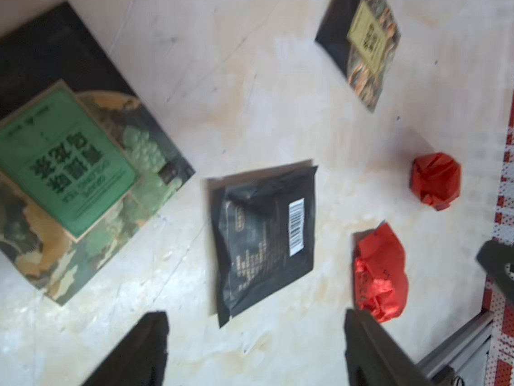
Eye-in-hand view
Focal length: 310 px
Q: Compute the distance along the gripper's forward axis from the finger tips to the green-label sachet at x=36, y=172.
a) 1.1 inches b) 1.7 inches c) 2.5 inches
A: b
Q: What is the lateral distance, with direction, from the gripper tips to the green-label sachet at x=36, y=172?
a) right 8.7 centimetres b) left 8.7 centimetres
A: b
